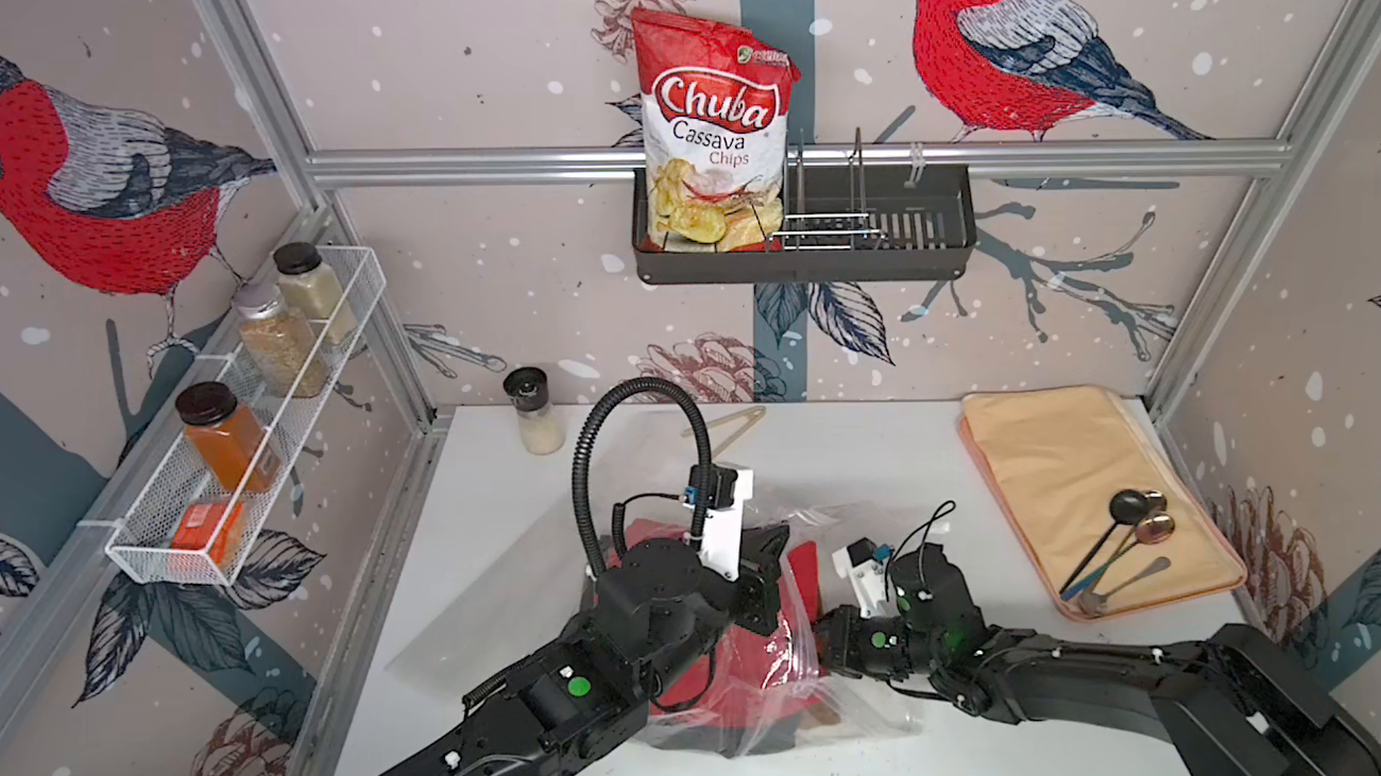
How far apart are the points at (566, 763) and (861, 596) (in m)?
0.395
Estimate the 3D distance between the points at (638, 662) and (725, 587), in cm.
13.5
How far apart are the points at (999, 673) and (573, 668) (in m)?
0.360
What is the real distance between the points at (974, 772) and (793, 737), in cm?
21.0
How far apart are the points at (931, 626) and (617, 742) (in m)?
0.314
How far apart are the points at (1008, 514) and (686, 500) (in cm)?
64.9
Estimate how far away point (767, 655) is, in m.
0.757
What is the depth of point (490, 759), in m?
0.487
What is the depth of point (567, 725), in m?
0.517
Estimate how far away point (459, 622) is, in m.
0.948
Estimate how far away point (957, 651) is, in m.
0.721
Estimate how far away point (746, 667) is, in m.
0.785
